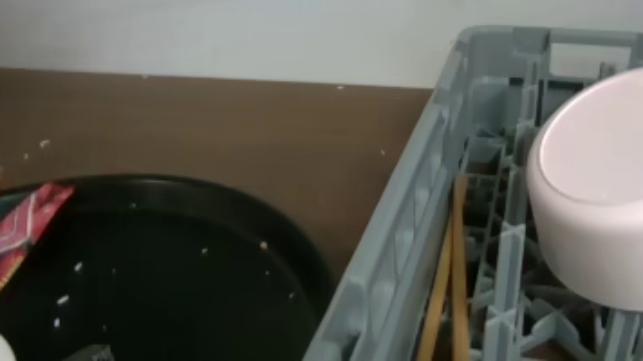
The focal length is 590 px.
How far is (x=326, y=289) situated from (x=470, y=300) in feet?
0.28

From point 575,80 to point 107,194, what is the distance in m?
0.38

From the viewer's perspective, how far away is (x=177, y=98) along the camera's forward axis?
2.149 feet

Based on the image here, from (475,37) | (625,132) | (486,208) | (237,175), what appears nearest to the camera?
(625,132)

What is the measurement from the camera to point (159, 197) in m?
0.45

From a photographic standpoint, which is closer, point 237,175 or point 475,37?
point 475,37

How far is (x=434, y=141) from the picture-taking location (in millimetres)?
326

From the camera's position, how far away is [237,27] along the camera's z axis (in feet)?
2.17

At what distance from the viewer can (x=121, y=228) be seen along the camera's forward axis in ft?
1.44

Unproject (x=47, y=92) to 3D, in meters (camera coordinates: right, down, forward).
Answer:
(-0.304, -0.099, 0.697)

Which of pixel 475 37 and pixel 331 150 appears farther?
pixel 331 150

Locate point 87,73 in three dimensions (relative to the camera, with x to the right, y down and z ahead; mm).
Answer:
(-279, -130, 742)

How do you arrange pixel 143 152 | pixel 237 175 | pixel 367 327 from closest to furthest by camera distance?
pixel 367 327, pixel 237 175, pixel 143 152

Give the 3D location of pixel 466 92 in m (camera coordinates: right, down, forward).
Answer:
(0.112, -0.067, 0.441)

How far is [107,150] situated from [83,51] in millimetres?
233

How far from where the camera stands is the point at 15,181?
0.52 m

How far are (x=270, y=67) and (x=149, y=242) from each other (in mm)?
311

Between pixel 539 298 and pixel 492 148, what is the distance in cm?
18.4

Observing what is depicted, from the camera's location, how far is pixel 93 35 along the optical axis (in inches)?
28.34

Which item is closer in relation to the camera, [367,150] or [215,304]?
[215,304]

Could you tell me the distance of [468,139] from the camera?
46.3cm

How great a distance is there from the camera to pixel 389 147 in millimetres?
525

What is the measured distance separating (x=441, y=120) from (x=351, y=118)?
24.3cm
